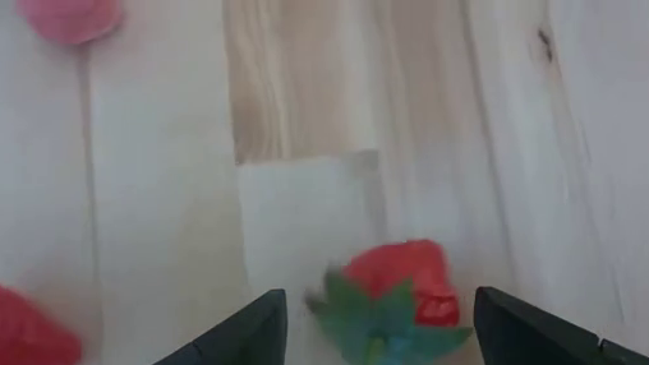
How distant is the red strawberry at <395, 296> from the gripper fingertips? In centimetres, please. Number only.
0.4
